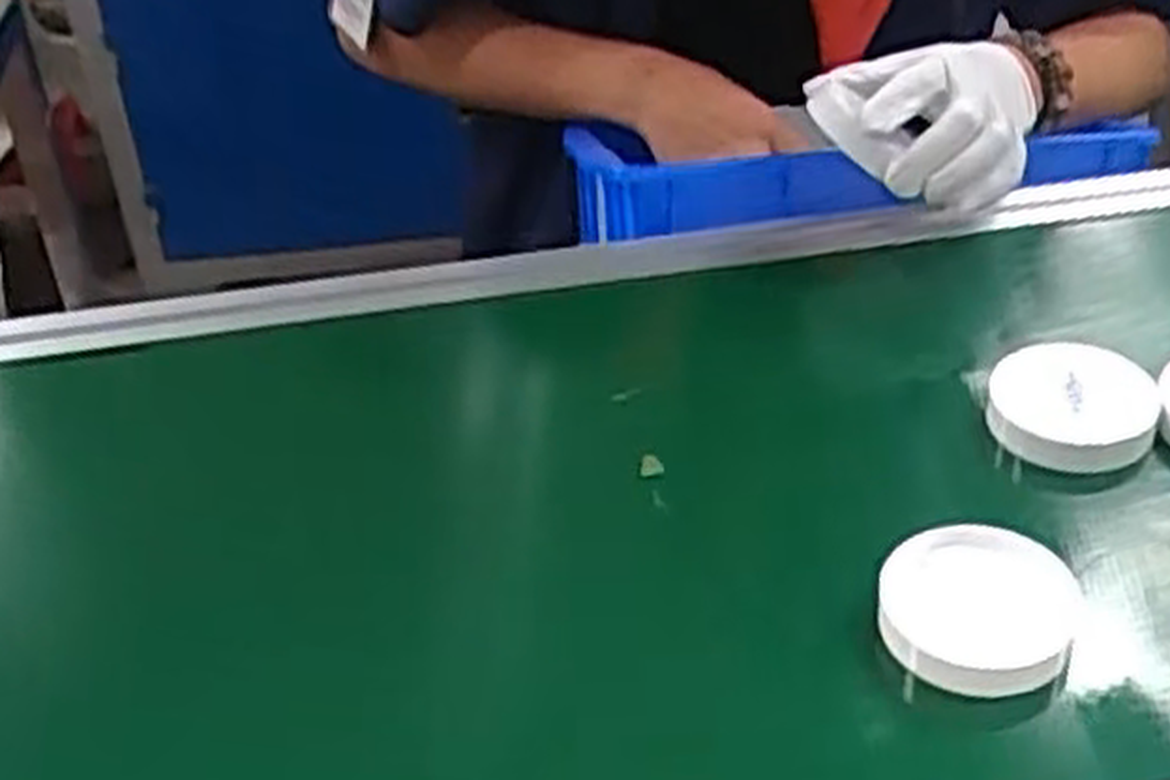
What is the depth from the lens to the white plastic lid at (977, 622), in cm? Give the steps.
Opposite edges: (875, 610), (1079, 610)
Real size across the line of sight ~ 8.2 cm
Apparent size = 1079 - 875 = 204 px
Focal length ~ 1400 px
Distance from the camera = focal length * real size / apparent size = 1400 * 8.2 / 204 = 56.3 cm
